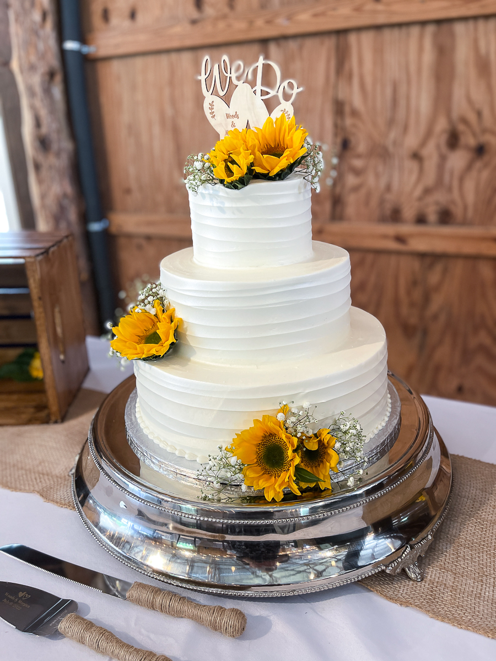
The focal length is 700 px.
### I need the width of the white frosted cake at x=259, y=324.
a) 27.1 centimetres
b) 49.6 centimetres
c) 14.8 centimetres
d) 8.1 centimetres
a

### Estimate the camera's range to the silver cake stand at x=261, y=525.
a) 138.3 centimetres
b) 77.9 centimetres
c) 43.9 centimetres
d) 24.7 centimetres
b

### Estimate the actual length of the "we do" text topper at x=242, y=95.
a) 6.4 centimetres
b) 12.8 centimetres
b

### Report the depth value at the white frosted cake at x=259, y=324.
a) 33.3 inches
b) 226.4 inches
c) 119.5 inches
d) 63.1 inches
a

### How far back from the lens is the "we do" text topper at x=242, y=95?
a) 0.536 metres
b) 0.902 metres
b

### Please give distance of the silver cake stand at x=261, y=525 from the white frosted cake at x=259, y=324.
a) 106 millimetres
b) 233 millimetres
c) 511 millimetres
b

